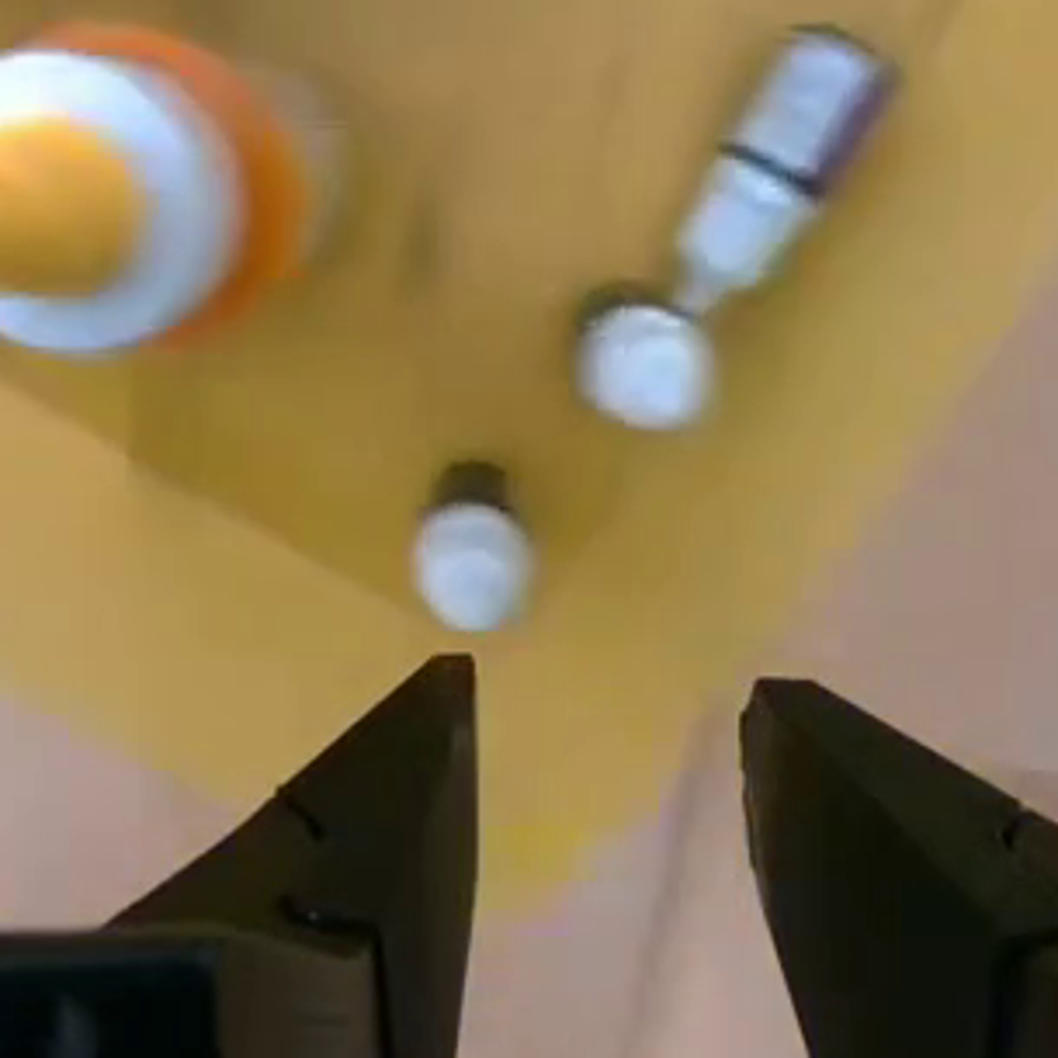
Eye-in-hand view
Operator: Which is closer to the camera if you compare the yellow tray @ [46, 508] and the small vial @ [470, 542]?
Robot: small vial
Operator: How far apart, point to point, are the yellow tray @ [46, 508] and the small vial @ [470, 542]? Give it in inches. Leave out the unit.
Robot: 3.5
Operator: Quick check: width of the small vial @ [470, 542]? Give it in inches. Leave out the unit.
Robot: 0.7
